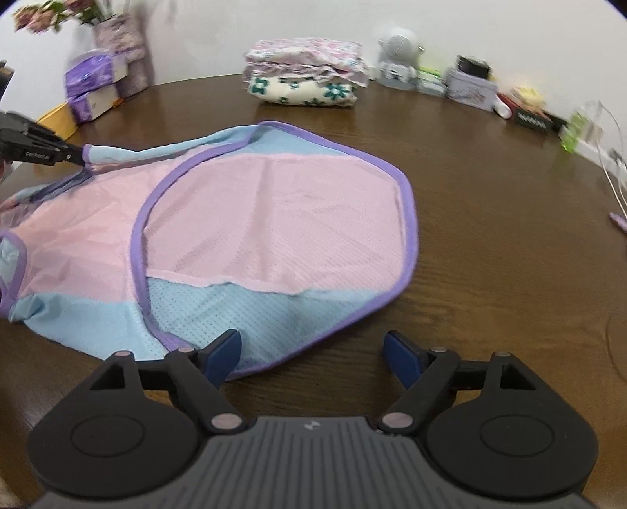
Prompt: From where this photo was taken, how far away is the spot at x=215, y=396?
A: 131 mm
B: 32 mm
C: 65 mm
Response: C: 65 mm

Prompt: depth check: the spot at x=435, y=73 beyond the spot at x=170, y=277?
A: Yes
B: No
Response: A: Yes

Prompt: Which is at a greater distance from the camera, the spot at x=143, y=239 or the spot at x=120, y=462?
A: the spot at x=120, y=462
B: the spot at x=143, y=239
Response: B: the spot at x=143, y=239

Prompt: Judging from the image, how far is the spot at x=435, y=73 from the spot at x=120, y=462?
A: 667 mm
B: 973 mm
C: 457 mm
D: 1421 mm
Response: A: 667 mm

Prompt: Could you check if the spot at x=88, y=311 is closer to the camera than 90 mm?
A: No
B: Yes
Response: A: No

